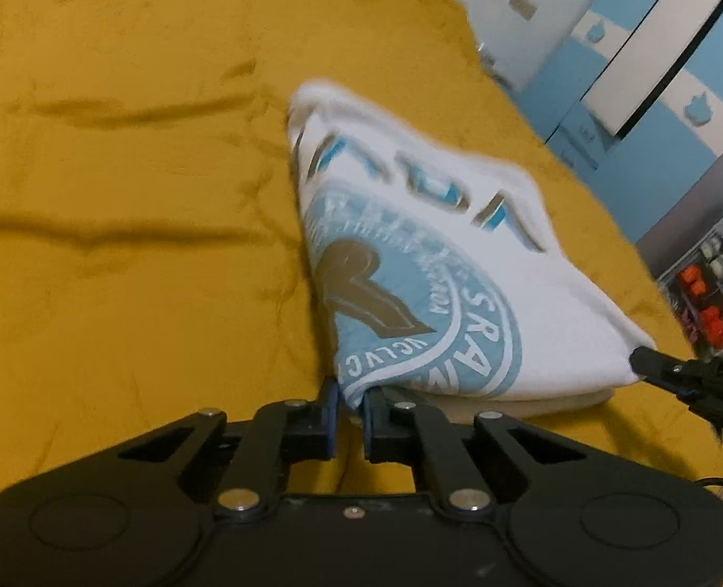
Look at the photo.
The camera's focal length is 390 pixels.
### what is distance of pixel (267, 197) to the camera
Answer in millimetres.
~289 mm.

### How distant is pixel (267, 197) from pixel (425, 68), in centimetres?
~64.0 cm.

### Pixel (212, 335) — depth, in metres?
~0.199 m.

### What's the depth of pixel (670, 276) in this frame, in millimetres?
~1452 mm.

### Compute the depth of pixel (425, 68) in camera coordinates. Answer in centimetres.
~73.6 cm.

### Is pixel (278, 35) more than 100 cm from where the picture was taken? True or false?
False.

